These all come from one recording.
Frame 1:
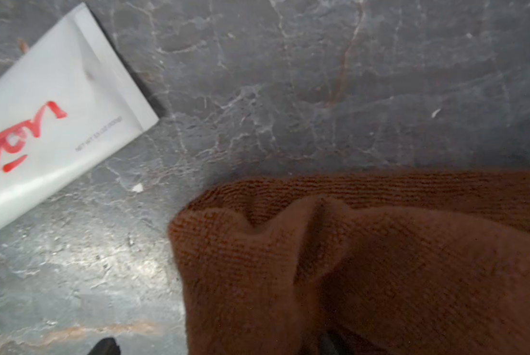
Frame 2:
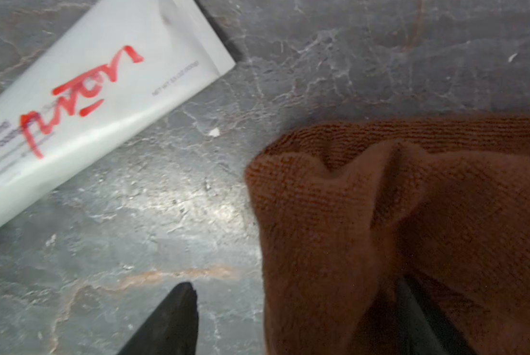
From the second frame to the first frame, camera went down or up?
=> Up.
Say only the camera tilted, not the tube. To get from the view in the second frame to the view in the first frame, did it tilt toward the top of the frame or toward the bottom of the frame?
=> Toward the top of the frame.
